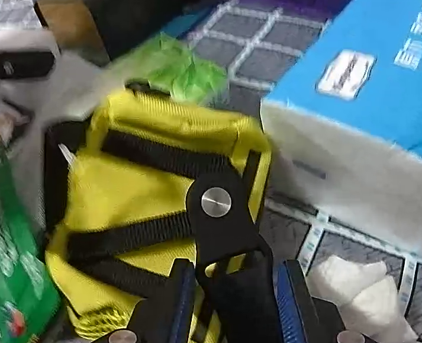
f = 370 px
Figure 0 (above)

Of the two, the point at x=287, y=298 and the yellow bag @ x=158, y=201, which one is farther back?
yellow bag @ x=158, y=201

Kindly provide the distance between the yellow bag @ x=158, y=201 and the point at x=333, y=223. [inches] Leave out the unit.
2.9

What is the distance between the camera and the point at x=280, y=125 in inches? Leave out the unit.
5.1

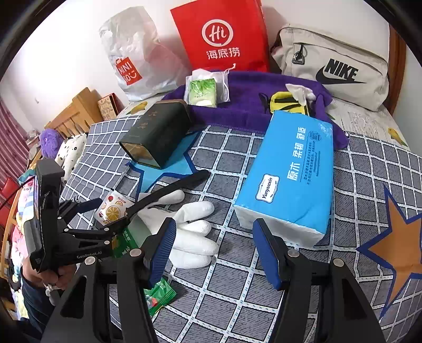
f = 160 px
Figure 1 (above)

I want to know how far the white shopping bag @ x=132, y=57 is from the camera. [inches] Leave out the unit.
12.5

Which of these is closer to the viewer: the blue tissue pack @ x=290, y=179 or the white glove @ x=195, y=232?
blue tissue pack

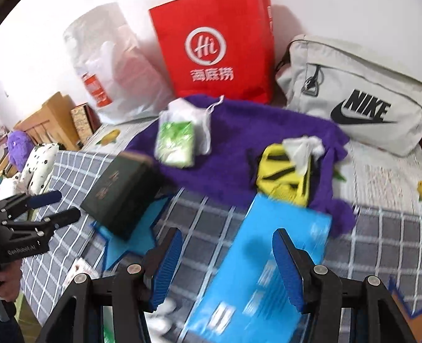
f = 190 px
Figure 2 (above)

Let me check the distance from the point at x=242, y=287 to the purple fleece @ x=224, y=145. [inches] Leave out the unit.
9.8

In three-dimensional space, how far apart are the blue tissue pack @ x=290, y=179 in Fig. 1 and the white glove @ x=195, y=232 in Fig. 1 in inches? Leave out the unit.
4.4

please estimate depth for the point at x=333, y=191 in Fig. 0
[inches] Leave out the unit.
5.4

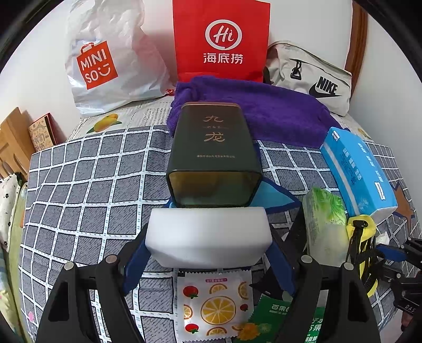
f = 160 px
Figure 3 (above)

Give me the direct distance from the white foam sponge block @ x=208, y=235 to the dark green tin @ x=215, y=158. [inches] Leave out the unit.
2.5

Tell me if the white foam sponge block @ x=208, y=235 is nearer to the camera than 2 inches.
No.

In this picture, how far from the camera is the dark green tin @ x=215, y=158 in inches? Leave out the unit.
5.1

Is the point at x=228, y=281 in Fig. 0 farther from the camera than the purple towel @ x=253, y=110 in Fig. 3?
No.

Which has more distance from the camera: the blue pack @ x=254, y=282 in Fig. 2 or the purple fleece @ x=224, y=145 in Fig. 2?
purple fleece

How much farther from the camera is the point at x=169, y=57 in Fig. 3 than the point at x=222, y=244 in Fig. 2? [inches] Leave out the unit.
3.5

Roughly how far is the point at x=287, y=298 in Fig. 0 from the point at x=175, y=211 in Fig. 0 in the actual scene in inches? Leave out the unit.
2.2

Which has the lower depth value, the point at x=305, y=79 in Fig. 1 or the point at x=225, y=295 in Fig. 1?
point at x=225, y=295 in Fig. 1

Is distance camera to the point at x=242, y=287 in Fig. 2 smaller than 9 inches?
Yes.

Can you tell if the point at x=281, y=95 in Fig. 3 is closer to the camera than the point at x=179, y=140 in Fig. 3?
No.

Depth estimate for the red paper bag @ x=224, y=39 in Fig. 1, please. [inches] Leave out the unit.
12.0

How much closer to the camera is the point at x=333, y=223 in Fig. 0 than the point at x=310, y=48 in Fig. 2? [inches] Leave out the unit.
4.6

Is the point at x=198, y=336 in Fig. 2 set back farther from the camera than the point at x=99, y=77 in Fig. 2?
No.

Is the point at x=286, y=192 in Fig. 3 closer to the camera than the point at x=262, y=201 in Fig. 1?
No.

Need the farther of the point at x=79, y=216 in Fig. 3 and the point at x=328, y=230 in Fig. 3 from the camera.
point at x=79, y=216 in Fig. 3

